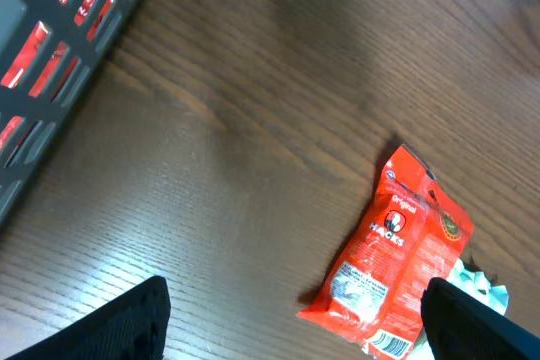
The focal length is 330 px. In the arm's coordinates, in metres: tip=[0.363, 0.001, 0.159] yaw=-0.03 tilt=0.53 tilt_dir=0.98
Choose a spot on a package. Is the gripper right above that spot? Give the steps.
Package: pixel (36, 39)
Where the gripper would land: (228, 219)
Gap right in the image ≈ -0.081 m
Gap up in the image ≈ 0.084 m
Image right, in the arm's axes = (cos(yaw), sin(yaw)) = (cos(-0.03), sin(-0.03)) = (1.000, -0.030)
Image up, in the arm's axes = (-sin(yaw), cos(yaw)) = (0.030, 1.000)
Move = gap right * image right + gap up * image up = -0.081 * (1.000, -0.030) + 0.084 * (0.030, 1.000) = (-0.078, 0.086) m
New position = tip + move = (0.363, 0.001) + (-0.078, 0.086) = (0.285, 0.087) m
Length of the move = sqrt((-0.078)^2 + 0.086^2) = 0.116 m
Lined up (within 0.02 m)? 0.116 >= 0.02, so no
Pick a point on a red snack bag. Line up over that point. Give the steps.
Red snack bag: pixel (409, 239)
Where the gripper would land: (228, 219)
Gap right in the image ≈ 0.141 m
Gap up in the image ≈ -0.016 m
Image right, in the arm's axes = (cos(yaw), sin(yaw)) = (cos(-0.03), sin(-0.03)) = (1.000, -0.030)
Image up, in the arm's axes = (-sin(yaw), cos(yaw)) = (0.030, 1.000)
Move = gap right * image right + gap up * image up = 0.141 * (1.000, -0.030) + (-0.016) * (0.030, 1.000) = (0.141, -0.020) m
New position = tip + move = (0.363, 0.001) + (0.141, -0.020) = (0.504, -0.019) m
Length of the move = sqrt(0.141^2 + (-0.020)^2) = 0.142 m
Lined up already (within 0.02 m)? 0.142 >= 0.02, so no
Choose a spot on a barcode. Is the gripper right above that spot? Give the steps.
Barcode: pixel (387, 343)
Where the gripper would land: (228, 219)
Gap right in the image ≈ 0.127 m
Gap up in the image ≈ -0.104 m
Image right, in the arm's axes = (cos(yaw), sin(yaw)) = (cos(-0.03), sin(-0.03)) = (1.000, -0.030)
Image up, in the arm's axes = (-sin(yaw), cos(yaw)) = (0.030, 1.000)
Move = gap right * image right + gap up * image up = 0.127 * (1.000, -0.030) + (-0.104) * (0.030, 1.000) = (0.124, -0.108) m
New position = tip + move = (0.363, 0.001) + (0.124, -0.108) = (0.487, -0.107) m
Length of the move = sqrt(0.124^2 + (-0.108)^2) = 0.164 m
Lined up (within 0.02 m)? 0.164 >= 0.02, so no
